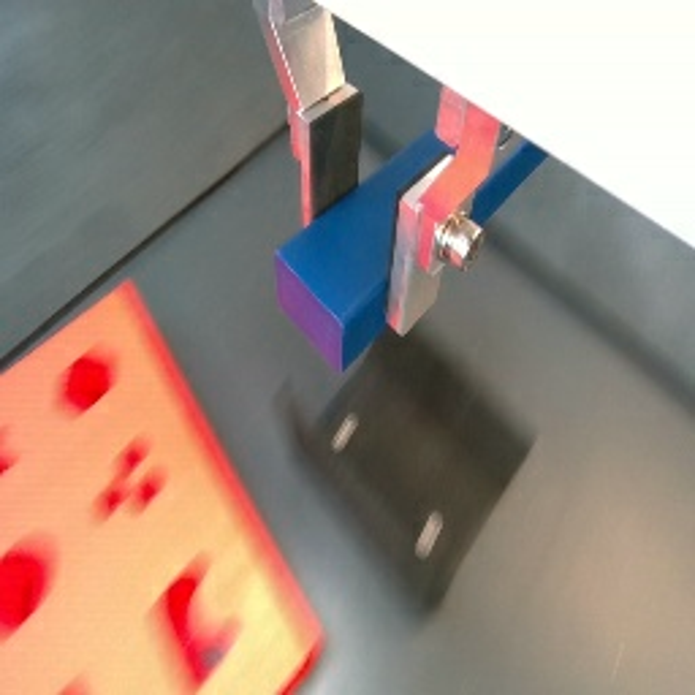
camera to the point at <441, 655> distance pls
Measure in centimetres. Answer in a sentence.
The point at <441, 655> has a depth from the camera of 25.3cm.
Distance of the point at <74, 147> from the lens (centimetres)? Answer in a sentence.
Measured from the camera, the point at <74, 147> is 34.7cm away.
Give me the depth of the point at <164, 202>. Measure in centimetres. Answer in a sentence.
Measured from the camera, the point at <164, 202> is 38.5cm away.
